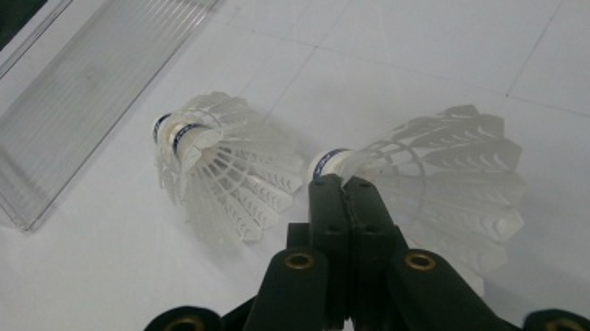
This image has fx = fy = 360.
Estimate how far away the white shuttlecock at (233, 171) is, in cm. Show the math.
Real size: about 8.3 cm
Opposite edges: (184, 106), (273, 224)
Size in pixels = sqrt((273 - 184)^2 + (224 - 106)^2) = 148 px
Distance from the camera = focal length * real size / size in pixels = 360 * 8.3 / 148 = 20.2 cm
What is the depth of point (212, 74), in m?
0.259
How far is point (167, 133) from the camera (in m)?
0.204
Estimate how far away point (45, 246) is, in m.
0.245
